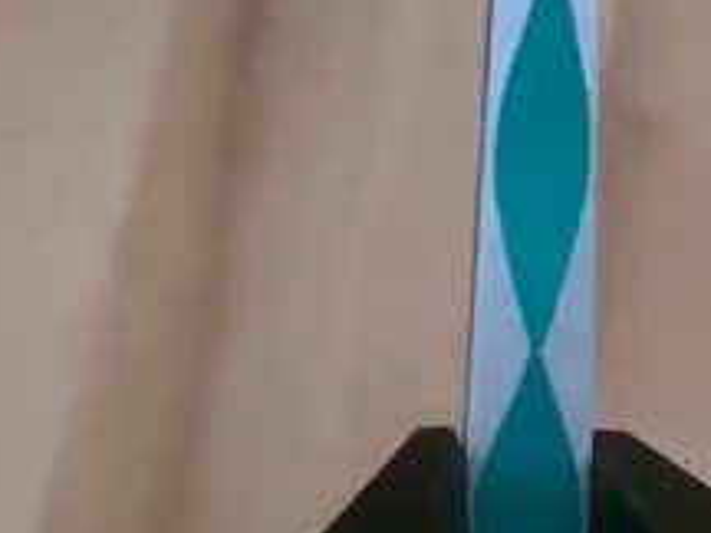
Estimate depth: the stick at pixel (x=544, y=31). 100 millimeters.
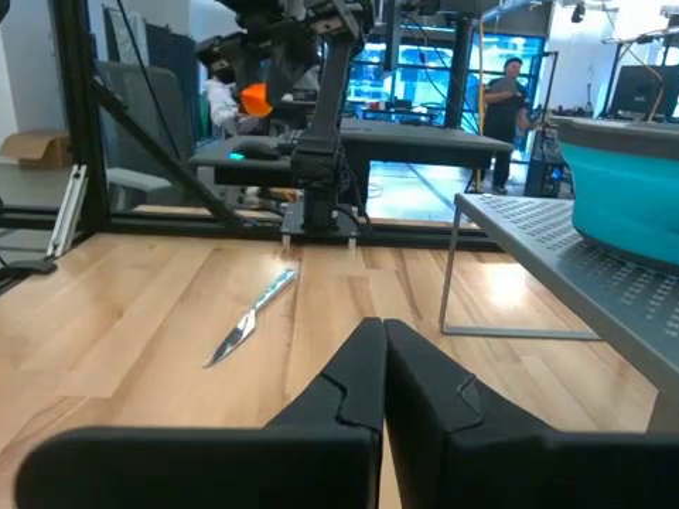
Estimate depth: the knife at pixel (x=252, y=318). 509 millimeters.
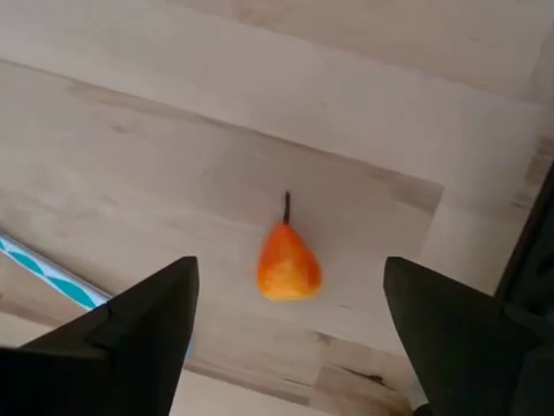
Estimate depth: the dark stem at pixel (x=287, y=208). 187 millimeters.
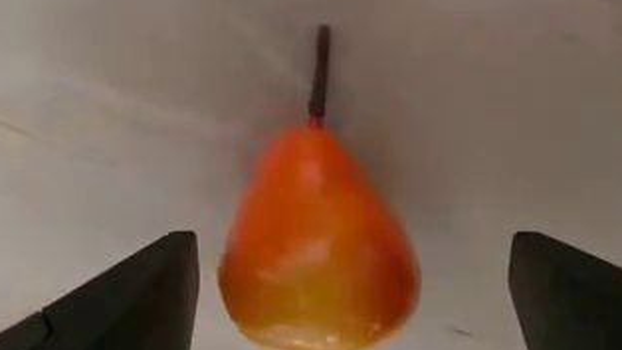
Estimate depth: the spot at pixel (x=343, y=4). 102 millimeters.
